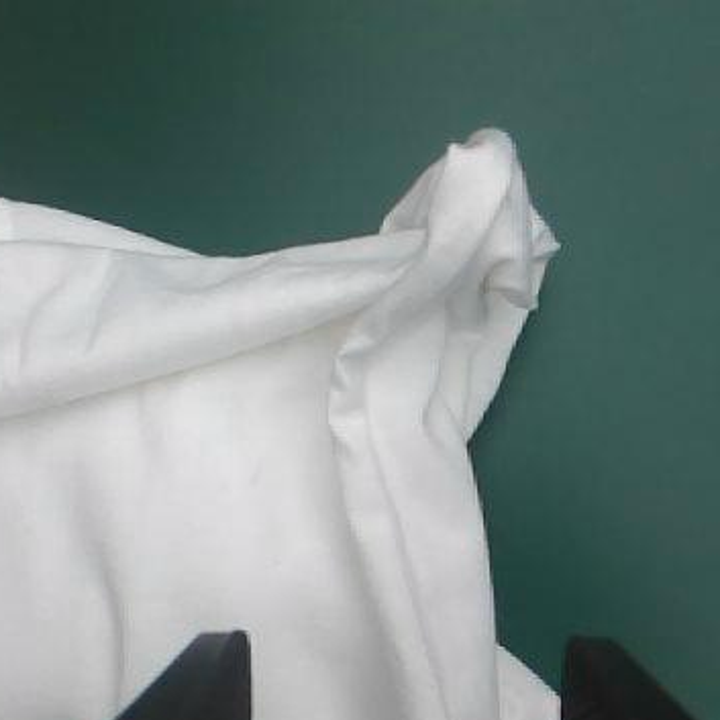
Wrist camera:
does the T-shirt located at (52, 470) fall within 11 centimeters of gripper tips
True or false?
false
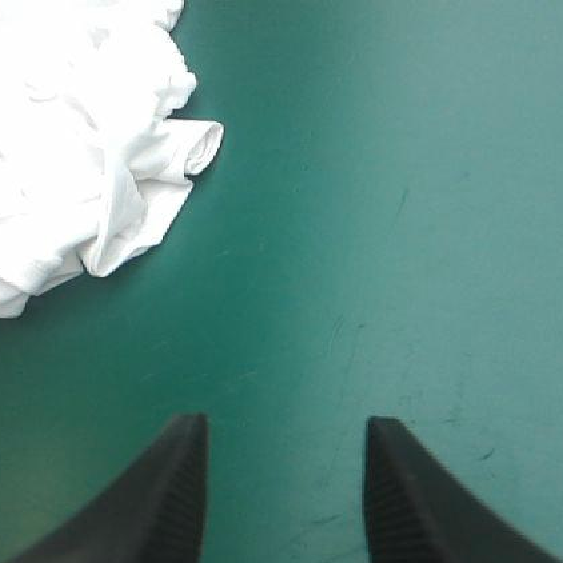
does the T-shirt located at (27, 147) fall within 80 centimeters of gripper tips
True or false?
true
